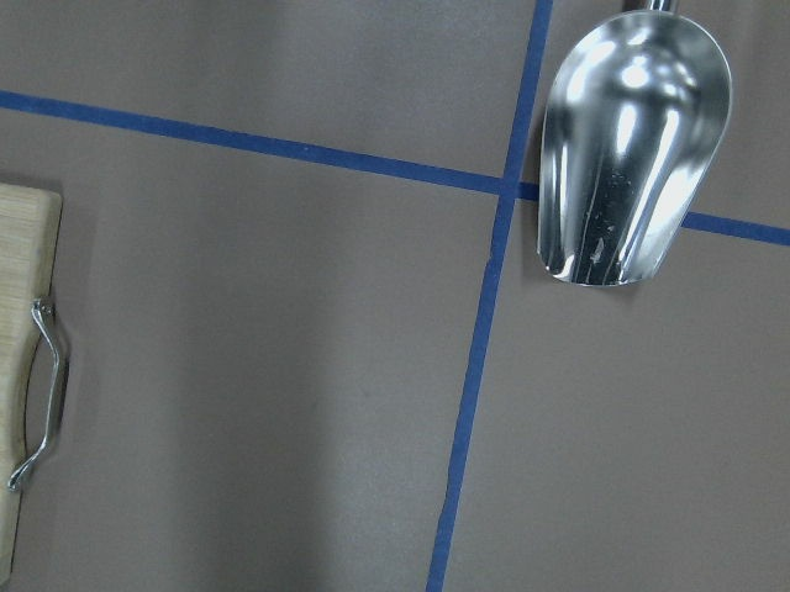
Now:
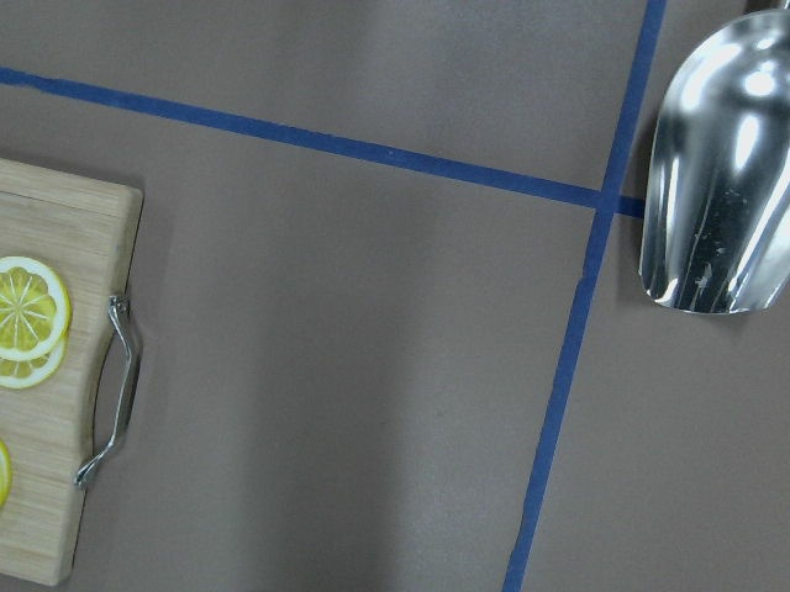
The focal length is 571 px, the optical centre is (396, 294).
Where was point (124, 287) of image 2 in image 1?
[47, 290]
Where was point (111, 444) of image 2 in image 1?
[44, 446]
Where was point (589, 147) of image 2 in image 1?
[490, 138]
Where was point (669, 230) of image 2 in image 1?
[563, 211]
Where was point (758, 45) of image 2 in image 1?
[631, 41]
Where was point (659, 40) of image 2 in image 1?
[548, 37]
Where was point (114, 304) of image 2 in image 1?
[38, 307]
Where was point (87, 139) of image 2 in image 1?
[0, 145]
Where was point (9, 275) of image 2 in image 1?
out of view
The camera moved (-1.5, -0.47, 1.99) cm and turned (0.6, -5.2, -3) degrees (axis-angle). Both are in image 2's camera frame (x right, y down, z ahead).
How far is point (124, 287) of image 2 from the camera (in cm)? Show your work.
Match in image 1: (47, 290)
Lens distortion: small
Without the rotation = (47, 290) rotated by (-0.6, 5.2, 3) degrees = (115, 280)
Parallax in x = 115 - 124 = -9 px, too small to triangulate
Depth by eye ≈ 33.5 cm
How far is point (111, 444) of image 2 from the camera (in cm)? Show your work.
Match in image 1: (44, 446)
Lens distortion: small
Without the rotation = (44, 446) rotated by (-0.6, 5.2, 3) degrees = (104, 428)
Parallax in y = 428 - 444 = -16 px
Pixels from centre = 428 - 294 = 134 px
Depth = (focal length × move down - pixels from centre × move ahead) / parallax = (571 × (-0.47) - 134 × 1.99) / (-16) = (-268.37 - 266.66) / (-16) = -535.03 / (-16) = 33.4 cm
